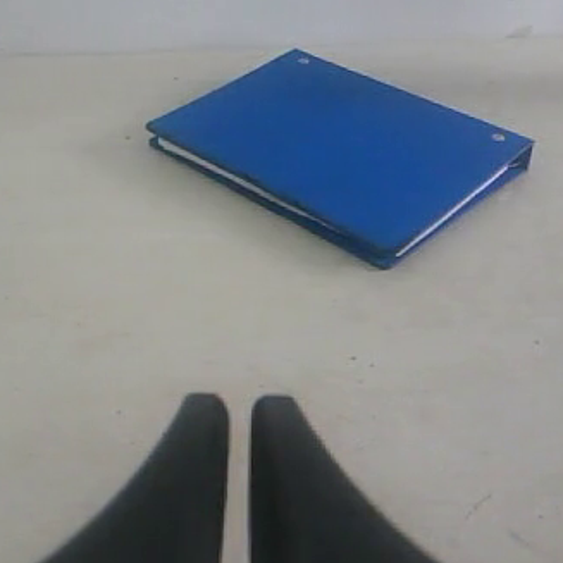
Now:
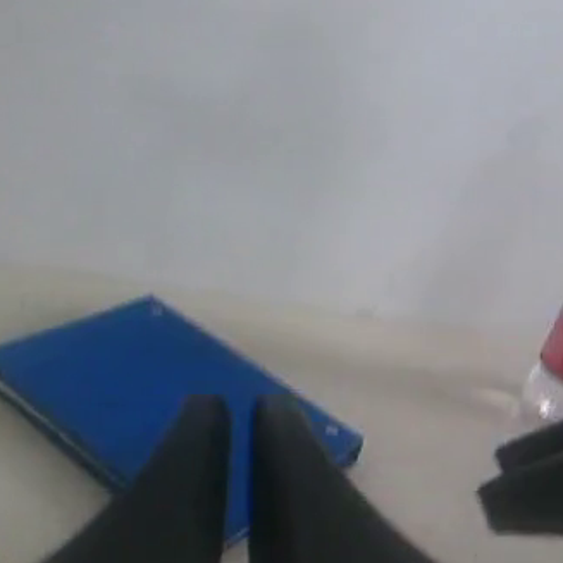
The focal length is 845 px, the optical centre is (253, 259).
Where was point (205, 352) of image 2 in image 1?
[359, 89]
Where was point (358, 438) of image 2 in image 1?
[528, 142]
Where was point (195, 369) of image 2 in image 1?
[351, 105]
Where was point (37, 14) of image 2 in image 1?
out of view
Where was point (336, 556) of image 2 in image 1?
on the gripper
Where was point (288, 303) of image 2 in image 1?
[436, 38]
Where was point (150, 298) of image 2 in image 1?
[295, 52]
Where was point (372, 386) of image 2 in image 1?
[537, 97]
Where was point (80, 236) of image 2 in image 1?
[215, 7]
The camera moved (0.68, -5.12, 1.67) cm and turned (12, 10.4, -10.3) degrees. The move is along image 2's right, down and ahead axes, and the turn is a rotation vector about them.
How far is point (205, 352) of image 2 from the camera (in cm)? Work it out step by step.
In image 1: (359, 89)
Lens distortion: small
With the camera's turn undone = (359, 89) rotated by (-12, -10.4, 10.3) degrees = (217, 276)
Shift in y = 276 - 352 = -76 px
Pixels from centre = 276 - 259 = 17 px
Depth = (focal length * move down - pixels from centre * move ahead) / shift = (845 * (-5.12) - 17 * 1.67) / (-76) = (-4326.4 - 28.39) / (-76) = -4354.79 / (-76) = 57.3 cm
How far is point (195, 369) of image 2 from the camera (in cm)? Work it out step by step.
In image 1: (351, 105)
Lens distortion: small
With the camera's turn undone = (351, 105) rotated by (-12, -10.4, 10.3) degrees = (207, 289)
Shift in y = 289 - 369 = -80 px
Pixels from centre = 289 - 259 = 30 px
Depth = (focal length * move down - pixels from centre * move ahead) / shift = (845 * (-5.12) - 30 * 1.67) / (-80) = (-4326.4 - 50.1) / (-80) = -4376.5 / (-80) = 54.7 cm
